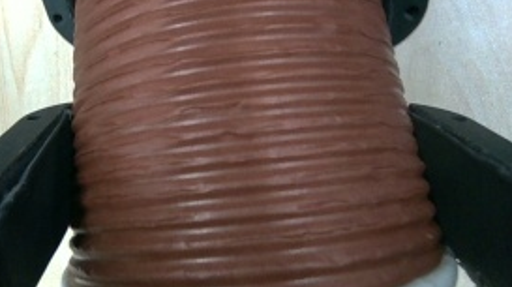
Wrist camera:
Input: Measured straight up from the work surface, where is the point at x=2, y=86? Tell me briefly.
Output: The point at x=2, y=86 is 0.0 cm above the work surface.
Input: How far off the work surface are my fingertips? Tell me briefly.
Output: The tool tip's height over the work surface is 7.7 cm.
